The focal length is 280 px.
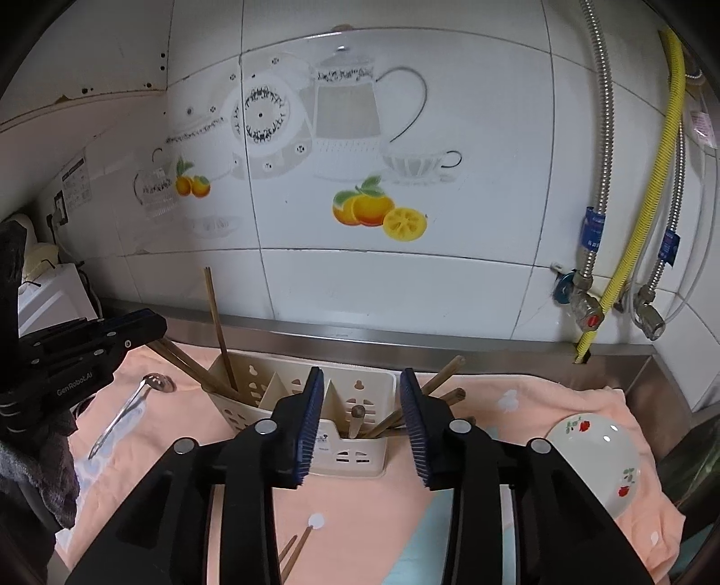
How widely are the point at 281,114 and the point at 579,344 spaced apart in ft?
1.56

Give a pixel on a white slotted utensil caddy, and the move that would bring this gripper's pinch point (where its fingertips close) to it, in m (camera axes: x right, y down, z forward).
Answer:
(282, 382), offset (-0.087, 0.049, 0.166)

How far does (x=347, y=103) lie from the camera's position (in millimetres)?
217

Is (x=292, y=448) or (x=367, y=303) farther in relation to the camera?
(x=367, y=303)

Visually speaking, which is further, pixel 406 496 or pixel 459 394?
pixel 406 496

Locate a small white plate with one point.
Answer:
[594, 455]

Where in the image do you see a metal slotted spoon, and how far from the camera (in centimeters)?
(156,382), 37.7 centimeters

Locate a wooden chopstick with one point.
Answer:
(358,421)

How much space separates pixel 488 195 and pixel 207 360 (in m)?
0.47

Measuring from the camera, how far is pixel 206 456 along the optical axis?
0.06 m

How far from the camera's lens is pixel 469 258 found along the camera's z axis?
0.939 ft

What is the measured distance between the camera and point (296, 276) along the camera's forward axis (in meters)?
0.34

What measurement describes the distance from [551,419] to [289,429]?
40.6 centimetres

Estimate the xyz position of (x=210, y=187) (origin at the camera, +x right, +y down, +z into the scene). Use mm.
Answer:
(-186, -148, 288)

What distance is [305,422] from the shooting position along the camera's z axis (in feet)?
0.28

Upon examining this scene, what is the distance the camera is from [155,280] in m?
0.40

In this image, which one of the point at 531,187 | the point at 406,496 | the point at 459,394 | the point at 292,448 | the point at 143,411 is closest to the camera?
the point at 292,448

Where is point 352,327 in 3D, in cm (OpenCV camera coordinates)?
(-0.9, 2.9, 36.8)

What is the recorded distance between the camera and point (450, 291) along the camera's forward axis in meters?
0.31

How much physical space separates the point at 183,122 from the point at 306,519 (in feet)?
1.66

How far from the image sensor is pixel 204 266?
1.178 ft
